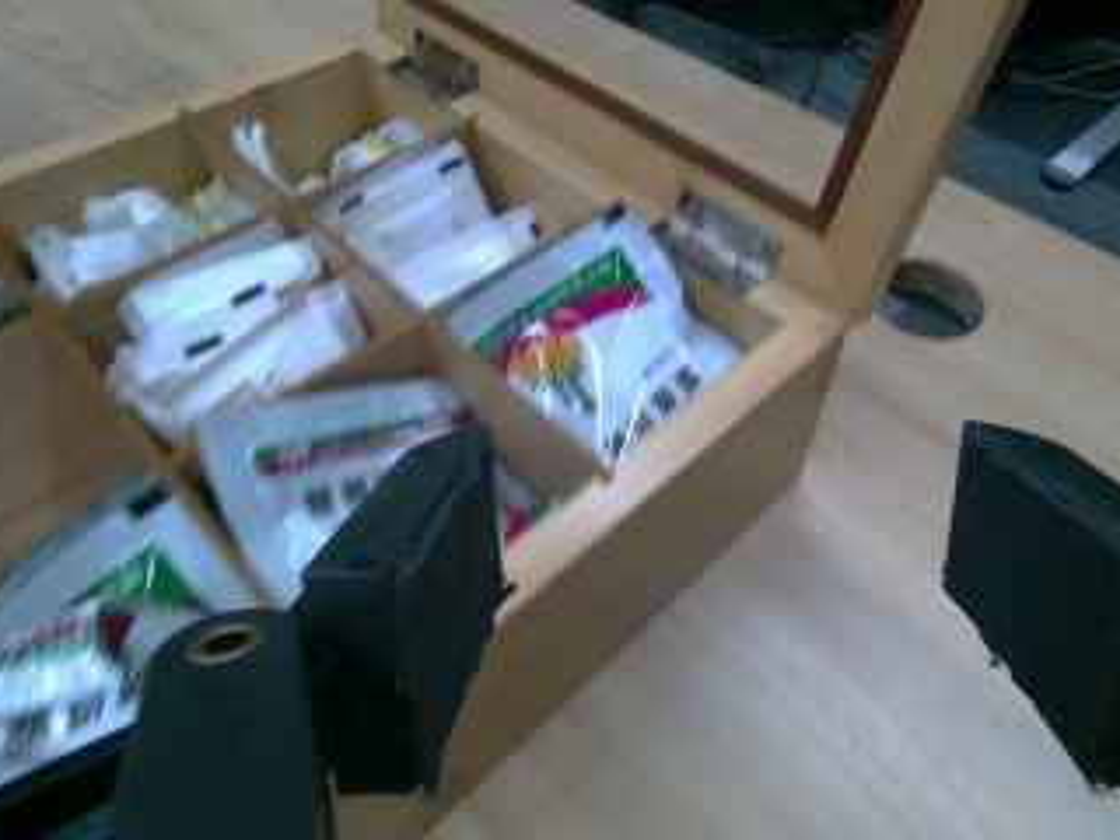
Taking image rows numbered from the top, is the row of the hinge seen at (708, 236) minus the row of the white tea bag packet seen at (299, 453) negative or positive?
negative
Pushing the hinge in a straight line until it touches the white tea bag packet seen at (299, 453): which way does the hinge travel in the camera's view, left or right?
left
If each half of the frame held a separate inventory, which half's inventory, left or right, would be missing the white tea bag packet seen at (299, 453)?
right
